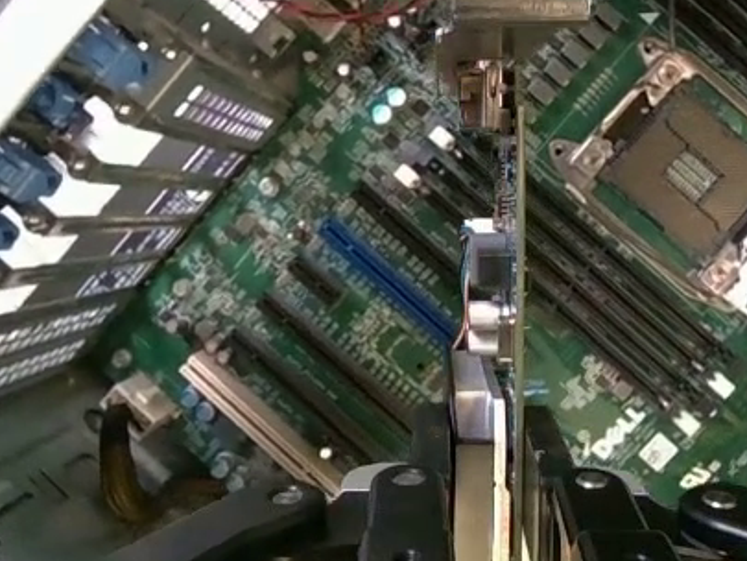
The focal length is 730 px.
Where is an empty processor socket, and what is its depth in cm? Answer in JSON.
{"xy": [696, 174], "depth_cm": 29.7}
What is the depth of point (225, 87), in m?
0.23
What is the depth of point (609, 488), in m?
0.11
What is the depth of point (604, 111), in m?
0.30
